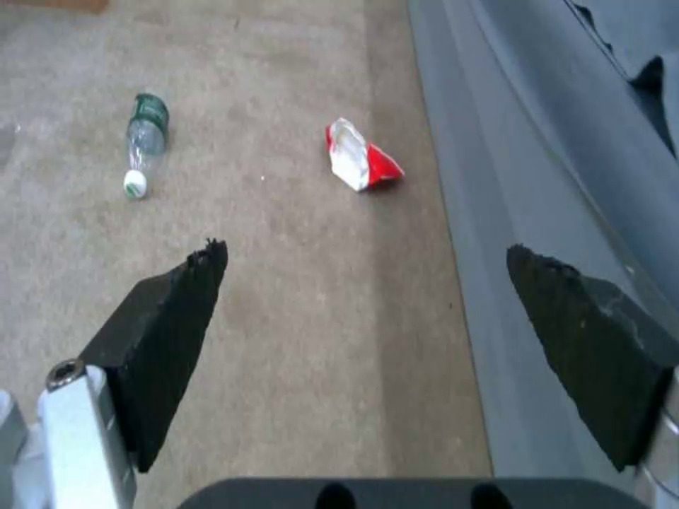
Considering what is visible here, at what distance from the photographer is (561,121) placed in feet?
1.013

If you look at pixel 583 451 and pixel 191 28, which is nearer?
pixel 583 451

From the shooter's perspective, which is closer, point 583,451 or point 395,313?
point 583,451

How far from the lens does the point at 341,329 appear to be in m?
0.497

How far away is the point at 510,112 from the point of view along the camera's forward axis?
384 millimetres

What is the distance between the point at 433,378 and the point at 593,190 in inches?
10.62

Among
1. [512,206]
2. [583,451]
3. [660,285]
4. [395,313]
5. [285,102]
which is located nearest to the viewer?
[660,285]

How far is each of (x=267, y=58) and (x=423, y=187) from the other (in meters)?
0.457

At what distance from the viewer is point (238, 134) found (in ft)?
2.242

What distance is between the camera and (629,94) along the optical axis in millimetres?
256

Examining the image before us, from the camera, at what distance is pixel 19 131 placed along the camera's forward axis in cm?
64.2

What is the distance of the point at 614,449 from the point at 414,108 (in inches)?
29.50

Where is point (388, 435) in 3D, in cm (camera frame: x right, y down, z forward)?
(6.0, 17.0, 43.0)

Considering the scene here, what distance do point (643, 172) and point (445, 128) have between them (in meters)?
0.403

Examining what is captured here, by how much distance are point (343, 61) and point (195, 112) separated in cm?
35.9

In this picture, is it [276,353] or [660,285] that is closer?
[660,285]

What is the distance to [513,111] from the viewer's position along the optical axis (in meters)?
0.377

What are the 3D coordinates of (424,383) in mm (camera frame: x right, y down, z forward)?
(113, 132, 467)

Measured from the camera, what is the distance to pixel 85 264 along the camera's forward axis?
516 millimetres

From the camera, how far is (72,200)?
1.883 feet

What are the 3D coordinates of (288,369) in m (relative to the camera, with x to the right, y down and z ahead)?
(-0.070, 0.116, 0.461)

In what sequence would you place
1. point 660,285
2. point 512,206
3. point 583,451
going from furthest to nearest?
point 512,206
point 583,451
point 660,285

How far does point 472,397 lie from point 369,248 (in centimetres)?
22.8
